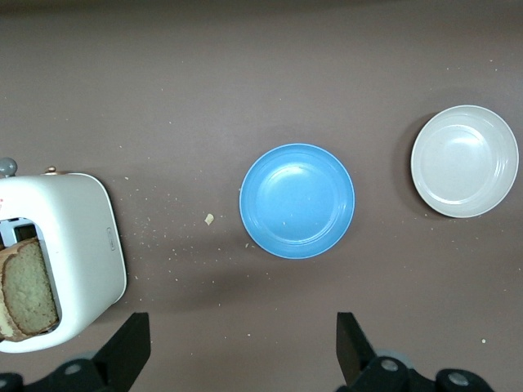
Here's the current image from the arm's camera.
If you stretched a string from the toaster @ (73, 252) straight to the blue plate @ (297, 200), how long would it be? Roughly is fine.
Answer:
34 cm
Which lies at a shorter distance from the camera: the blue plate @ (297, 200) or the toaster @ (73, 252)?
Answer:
the toaster
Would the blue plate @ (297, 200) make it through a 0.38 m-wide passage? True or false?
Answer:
true
